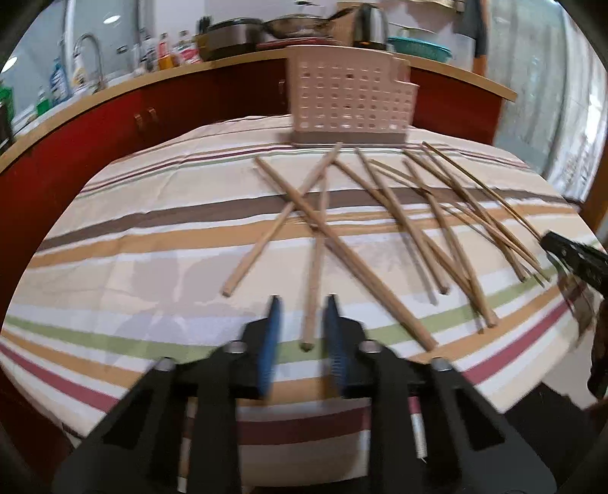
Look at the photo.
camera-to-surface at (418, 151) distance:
12.3 inches.
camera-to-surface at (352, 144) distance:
12.1 inches.
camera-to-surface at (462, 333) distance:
4.4 inches.
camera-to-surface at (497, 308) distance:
4.8 inches.
